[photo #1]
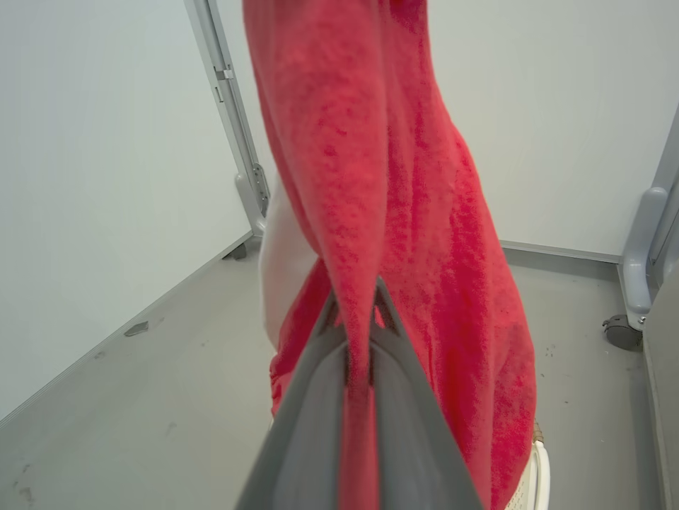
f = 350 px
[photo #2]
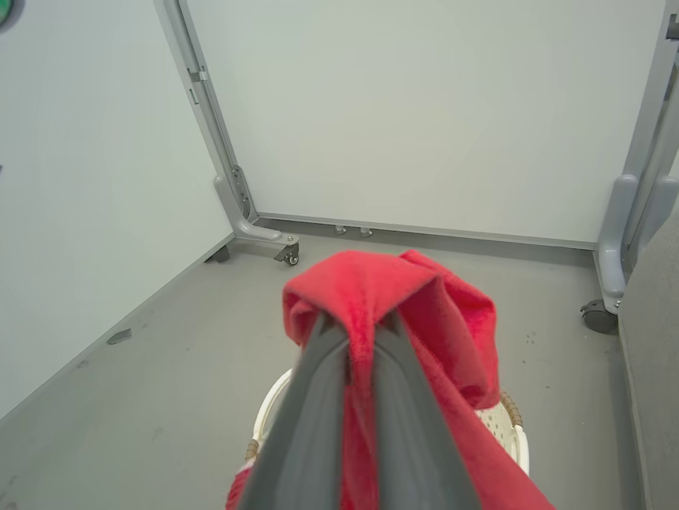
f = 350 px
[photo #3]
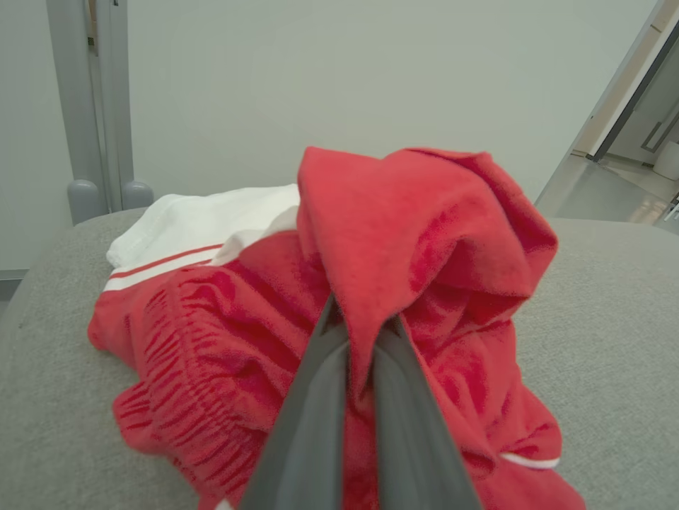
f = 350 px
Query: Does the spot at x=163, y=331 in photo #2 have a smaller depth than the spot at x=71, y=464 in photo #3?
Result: no
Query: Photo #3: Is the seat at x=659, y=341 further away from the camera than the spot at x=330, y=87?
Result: no
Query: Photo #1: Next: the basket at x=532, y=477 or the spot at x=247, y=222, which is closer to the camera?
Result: the basket at x=532, y=477
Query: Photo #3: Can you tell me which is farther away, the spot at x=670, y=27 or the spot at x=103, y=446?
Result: the spot at x=670, y=27
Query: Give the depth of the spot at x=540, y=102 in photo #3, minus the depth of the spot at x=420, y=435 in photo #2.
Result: 67.3 centimetres
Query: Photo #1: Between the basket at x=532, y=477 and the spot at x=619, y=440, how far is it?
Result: 27.0 centimetres
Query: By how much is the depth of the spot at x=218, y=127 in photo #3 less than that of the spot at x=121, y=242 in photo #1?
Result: 19.1 centimetres
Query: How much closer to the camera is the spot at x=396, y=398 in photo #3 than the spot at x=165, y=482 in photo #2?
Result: 48.3 centimetres
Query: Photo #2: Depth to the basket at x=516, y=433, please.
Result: 36.9 centimetres
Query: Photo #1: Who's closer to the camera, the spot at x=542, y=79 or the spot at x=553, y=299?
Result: the spot at x=542, y=79
